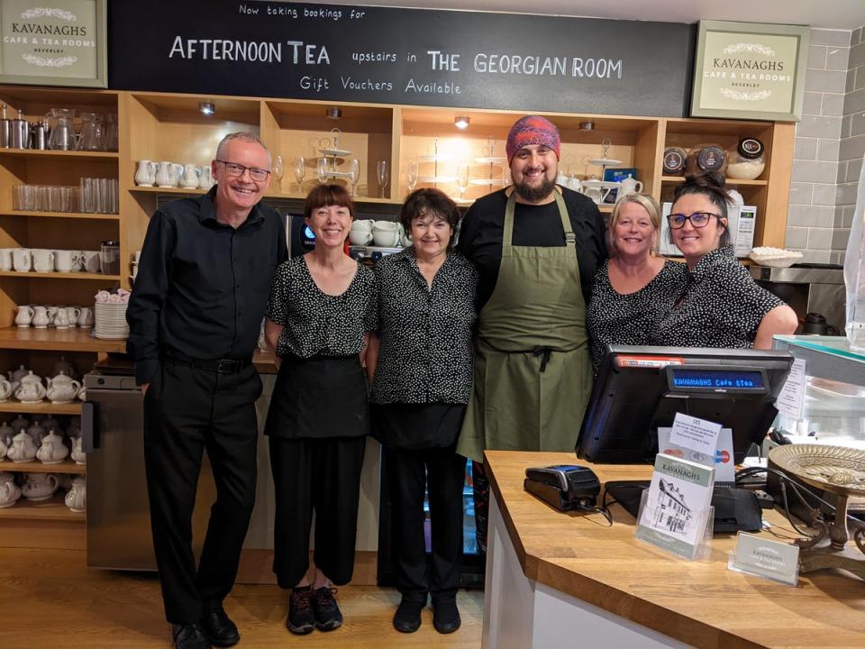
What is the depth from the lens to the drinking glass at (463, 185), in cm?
351.0
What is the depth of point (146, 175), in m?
3.285
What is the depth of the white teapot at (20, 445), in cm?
313.5
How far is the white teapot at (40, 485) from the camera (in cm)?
319.3
